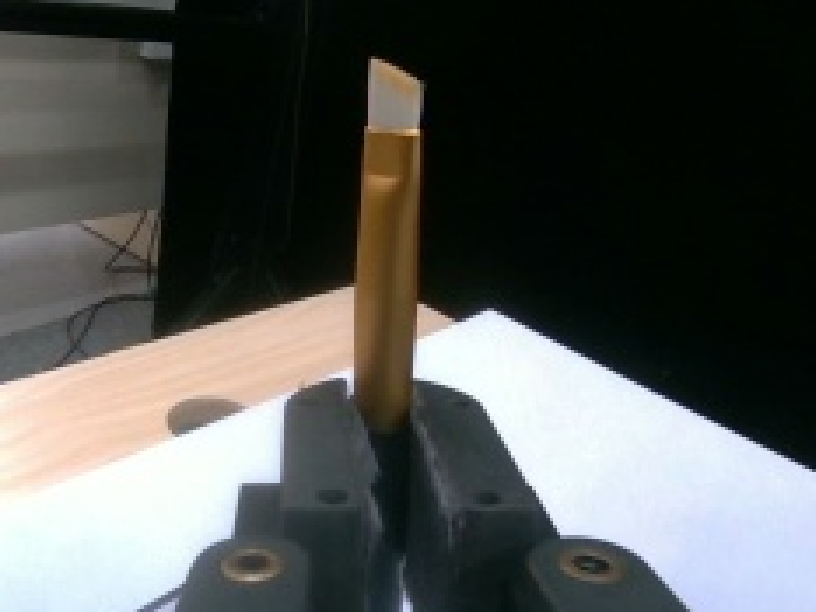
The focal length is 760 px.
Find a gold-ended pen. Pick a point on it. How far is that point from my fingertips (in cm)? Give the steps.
Where the fingertips would meet: at (370, 449), depth ≈ 11.4 cm
Gold-ended pen: at (393, 92), depth ≈ 9.3 cm
Forward = object depth - fingertip depth = 9.3 - 11.4 = -2.1 cm
Right of the fingertips ≈ 0.1 cm
Down from the fingertips ≈ -4.5 cm
Total distance = √(forward² + right² + down²) = √((-2.1)² + 0.1² + (-4.5)²) = 5.0 cm
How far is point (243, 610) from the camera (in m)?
0.06
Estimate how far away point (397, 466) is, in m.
0.10
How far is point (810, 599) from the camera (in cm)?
33.8
